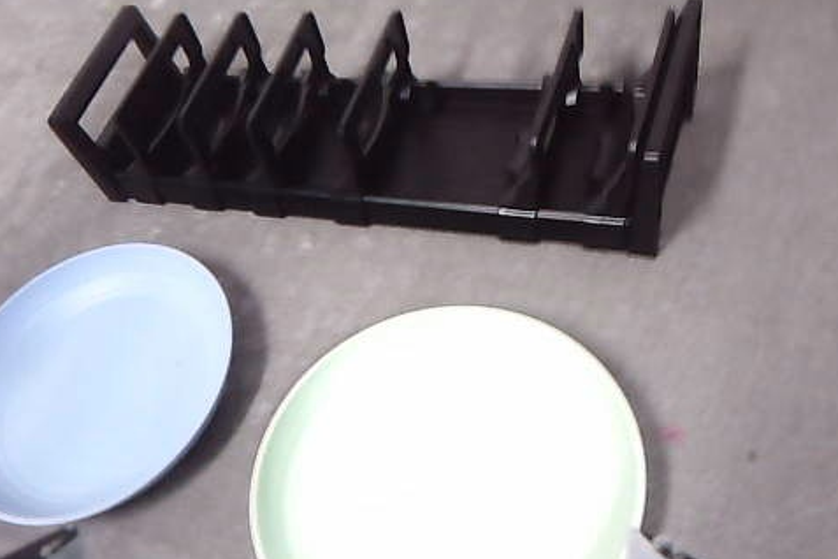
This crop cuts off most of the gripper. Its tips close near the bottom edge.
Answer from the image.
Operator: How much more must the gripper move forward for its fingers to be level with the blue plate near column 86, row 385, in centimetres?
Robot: Something like 37.3 cm.
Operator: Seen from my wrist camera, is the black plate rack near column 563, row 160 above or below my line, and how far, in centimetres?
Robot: You need 3.1 cm up.
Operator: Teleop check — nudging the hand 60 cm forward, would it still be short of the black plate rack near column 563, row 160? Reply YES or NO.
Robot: NO
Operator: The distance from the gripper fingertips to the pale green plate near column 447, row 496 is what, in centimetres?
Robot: It measures 28.8 cm.
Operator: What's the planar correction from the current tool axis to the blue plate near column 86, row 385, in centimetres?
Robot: To line the gripper up with the blue plate near column 86, row 385 in its own frame, it should move 18.6 cm to the left and 11.0 cm down.
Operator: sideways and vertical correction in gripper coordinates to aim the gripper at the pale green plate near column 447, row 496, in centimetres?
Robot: Shift 4.0 cm to the right and 12.8 cm down.
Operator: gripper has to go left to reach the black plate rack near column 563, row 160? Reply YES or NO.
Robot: NO
